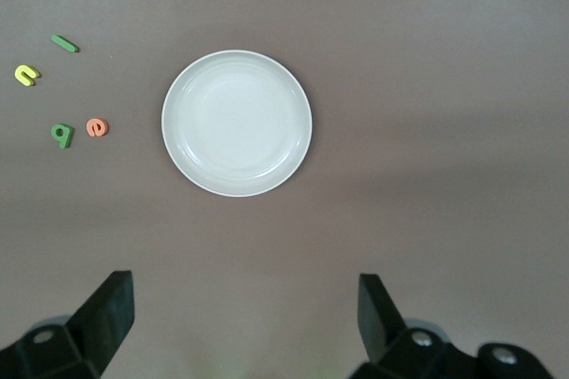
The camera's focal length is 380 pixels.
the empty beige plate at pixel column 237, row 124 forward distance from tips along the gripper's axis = 369 mm
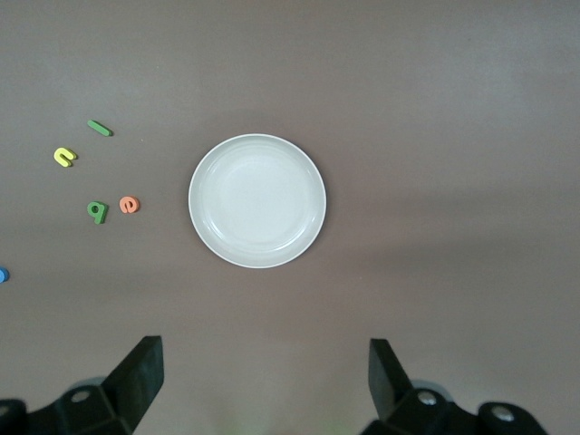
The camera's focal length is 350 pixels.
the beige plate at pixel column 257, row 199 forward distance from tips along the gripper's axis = 369 mm
